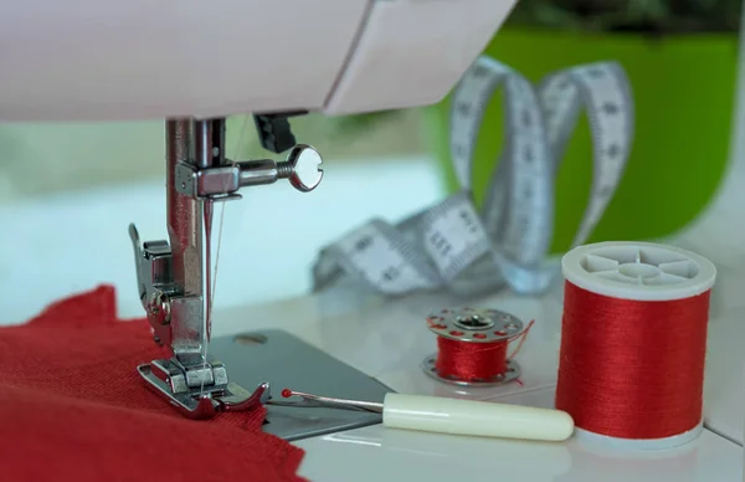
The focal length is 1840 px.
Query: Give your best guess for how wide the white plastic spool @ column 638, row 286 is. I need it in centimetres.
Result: Around 3.2 cm
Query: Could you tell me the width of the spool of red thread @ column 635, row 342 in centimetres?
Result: Around 3.1 cm
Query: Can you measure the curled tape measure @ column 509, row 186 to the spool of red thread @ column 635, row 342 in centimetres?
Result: Around 16.1 cm
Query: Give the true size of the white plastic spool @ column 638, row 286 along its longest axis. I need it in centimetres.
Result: Around 4.7 cm
